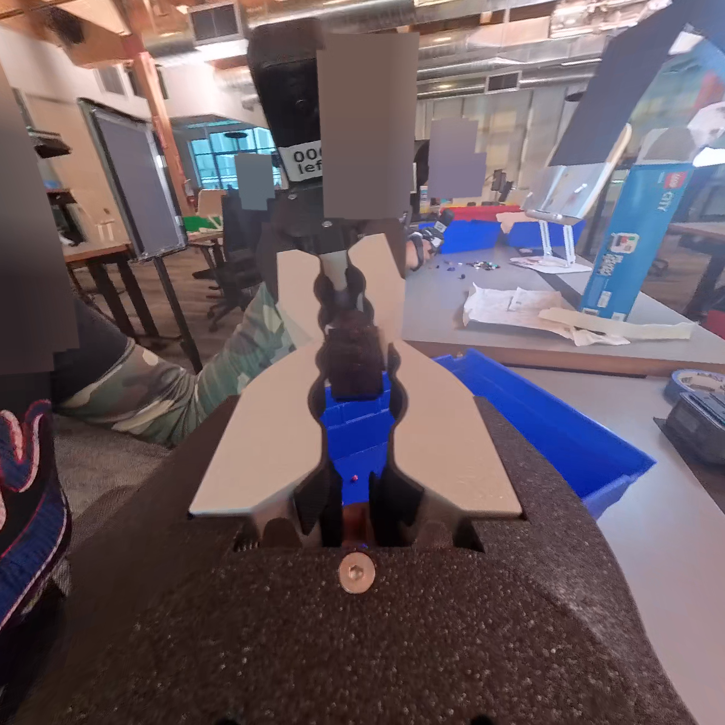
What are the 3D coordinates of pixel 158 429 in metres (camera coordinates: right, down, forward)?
(-0.223, 0.073, 0.332)

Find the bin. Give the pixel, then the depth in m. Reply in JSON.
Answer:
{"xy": [529, 423], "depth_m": 0.335}

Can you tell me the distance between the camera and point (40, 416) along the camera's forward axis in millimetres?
251

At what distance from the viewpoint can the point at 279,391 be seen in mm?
95

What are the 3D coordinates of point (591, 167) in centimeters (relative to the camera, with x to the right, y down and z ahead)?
(60.3, -51.4, 80.1)

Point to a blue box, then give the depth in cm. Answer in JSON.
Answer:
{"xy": [635, 243], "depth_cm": 48.7}

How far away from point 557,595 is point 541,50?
696.6 centimetres

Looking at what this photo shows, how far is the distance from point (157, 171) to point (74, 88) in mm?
5854

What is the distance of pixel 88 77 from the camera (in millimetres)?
4399

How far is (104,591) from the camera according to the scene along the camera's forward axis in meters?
0.051

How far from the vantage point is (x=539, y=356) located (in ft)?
1.739

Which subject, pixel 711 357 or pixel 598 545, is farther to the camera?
pixel 711 357

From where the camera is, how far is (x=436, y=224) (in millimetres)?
1066

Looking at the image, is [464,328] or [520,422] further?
[464,328]

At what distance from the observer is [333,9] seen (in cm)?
332.3

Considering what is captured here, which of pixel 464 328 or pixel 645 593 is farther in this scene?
pixel 464 328

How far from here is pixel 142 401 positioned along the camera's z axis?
31.4 cm

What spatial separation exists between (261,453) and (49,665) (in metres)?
0.300

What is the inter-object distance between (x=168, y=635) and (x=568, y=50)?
7042 millimetres
